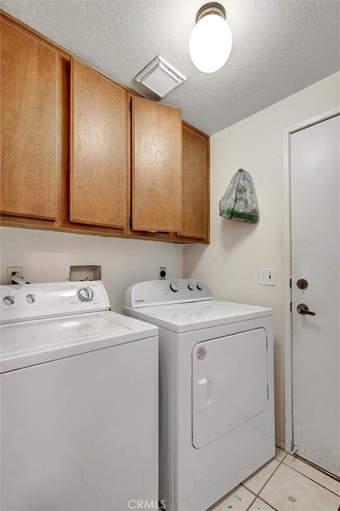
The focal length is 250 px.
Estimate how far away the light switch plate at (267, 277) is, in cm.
183.7
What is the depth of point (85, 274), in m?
1.78
